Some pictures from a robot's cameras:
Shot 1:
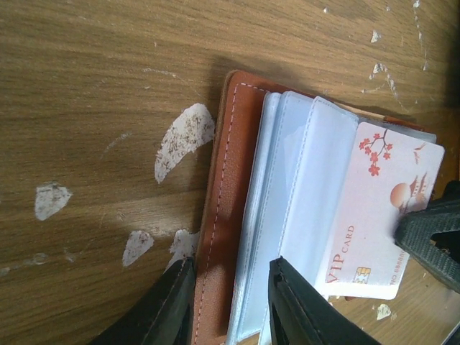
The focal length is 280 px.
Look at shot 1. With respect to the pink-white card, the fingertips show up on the left side of the frame.
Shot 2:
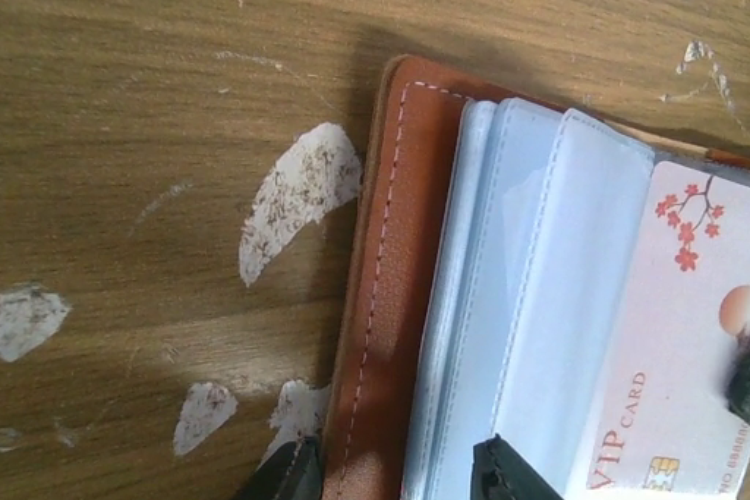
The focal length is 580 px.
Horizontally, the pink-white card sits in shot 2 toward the right.
